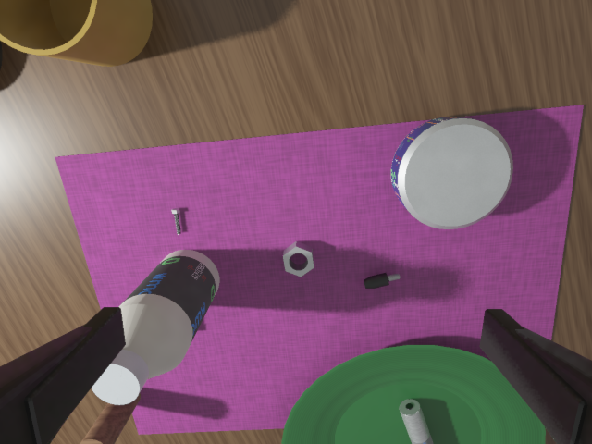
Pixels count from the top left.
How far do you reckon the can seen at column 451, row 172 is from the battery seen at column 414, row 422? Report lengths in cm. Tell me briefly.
My estimate is 25.0 cm.
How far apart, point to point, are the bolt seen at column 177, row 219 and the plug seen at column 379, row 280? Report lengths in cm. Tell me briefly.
Around 18.9 cm, point to point.
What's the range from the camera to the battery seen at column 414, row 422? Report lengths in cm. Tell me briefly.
Depth: 36.0 cm.
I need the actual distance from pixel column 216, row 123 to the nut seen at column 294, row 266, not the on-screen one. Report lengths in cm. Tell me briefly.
That's roughly 14.1 cm.
